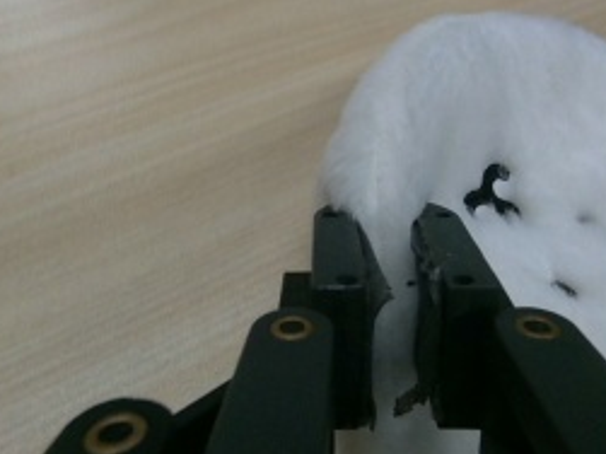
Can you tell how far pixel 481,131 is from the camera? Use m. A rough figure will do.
I'd say 0.15 meters.
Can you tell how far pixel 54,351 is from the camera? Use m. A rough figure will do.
I'd say 0.13 meters.
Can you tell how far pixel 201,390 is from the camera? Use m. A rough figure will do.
I'd say 0.13 meters.
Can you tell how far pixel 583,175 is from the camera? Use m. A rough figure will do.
I'd say 0.16 meters.
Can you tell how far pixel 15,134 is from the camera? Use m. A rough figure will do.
I'd say 0.16 meters.
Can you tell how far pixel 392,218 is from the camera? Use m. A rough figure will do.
I'd say 0.10 meters.
